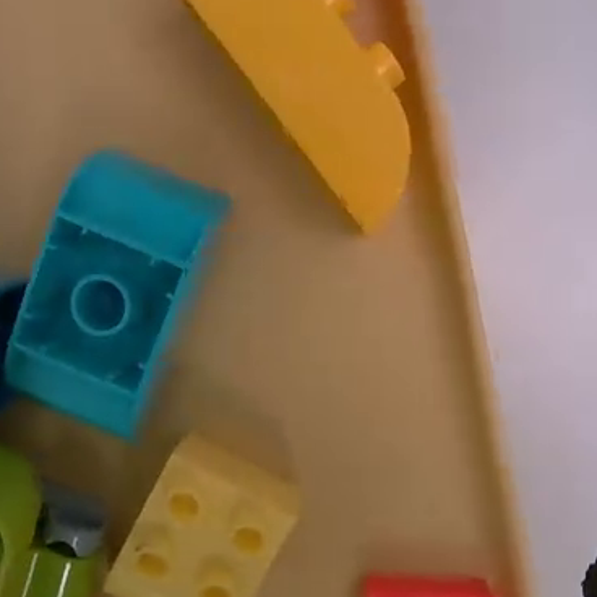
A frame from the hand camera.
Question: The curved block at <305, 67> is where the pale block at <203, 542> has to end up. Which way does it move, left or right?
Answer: right

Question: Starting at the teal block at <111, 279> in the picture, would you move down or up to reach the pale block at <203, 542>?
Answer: down

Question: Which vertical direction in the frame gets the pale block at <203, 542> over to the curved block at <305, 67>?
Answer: up

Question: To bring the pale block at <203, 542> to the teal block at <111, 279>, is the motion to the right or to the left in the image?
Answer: left

